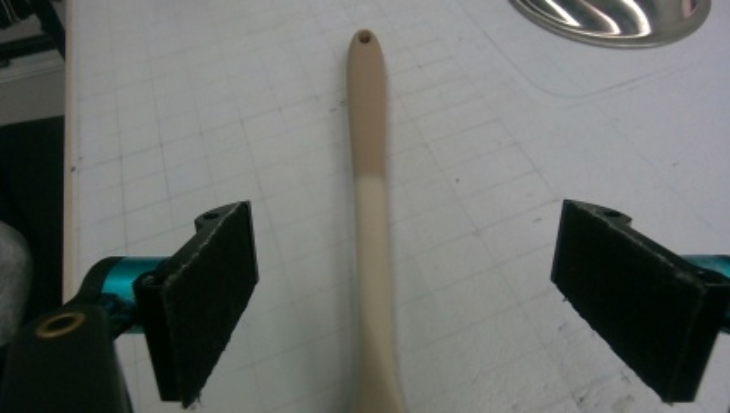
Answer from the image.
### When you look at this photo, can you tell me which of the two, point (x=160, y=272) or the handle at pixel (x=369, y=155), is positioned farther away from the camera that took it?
I'd go with the handle at pixel (x=369, y=155).

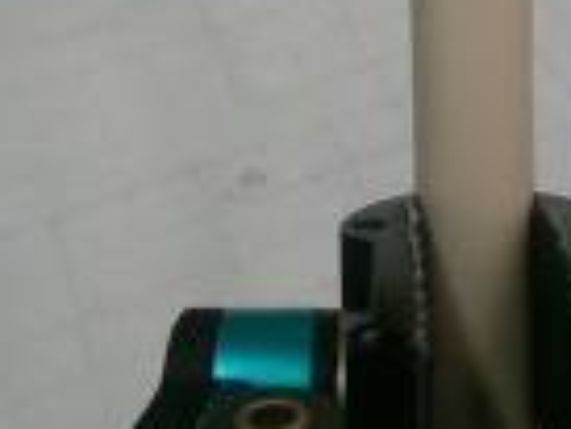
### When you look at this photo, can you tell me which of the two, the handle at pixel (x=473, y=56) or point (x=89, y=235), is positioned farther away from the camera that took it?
I'd go with point (x=89, y=235).

